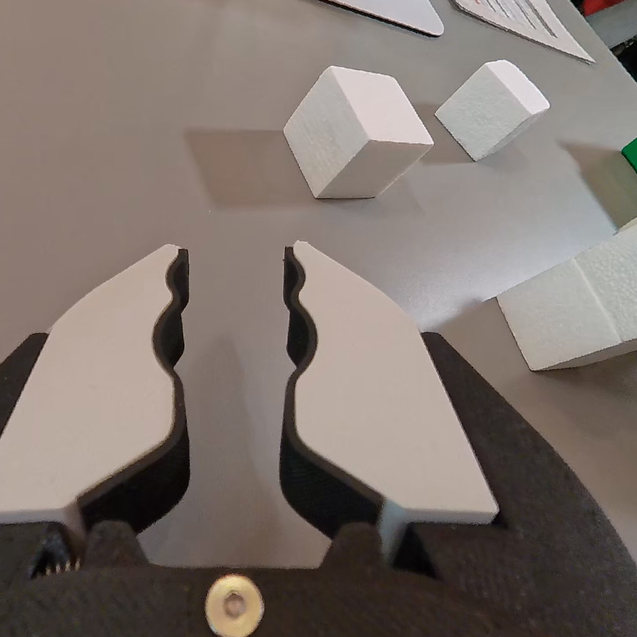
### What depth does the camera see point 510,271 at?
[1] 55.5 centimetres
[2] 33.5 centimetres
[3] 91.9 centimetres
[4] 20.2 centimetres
[2] 33.5 centimetres

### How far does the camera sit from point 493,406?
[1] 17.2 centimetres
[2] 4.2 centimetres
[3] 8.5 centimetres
[3] 8.5 centimetres

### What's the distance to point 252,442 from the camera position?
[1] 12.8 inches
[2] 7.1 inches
[2] 7.1 inches

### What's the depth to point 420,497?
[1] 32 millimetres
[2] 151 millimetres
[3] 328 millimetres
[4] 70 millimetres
[4] 70 millimetres

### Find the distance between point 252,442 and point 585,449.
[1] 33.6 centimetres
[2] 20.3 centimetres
[2] 20.3 centimetres

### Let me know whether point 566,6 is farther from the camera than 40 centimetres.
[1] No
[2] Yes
[2] Yes

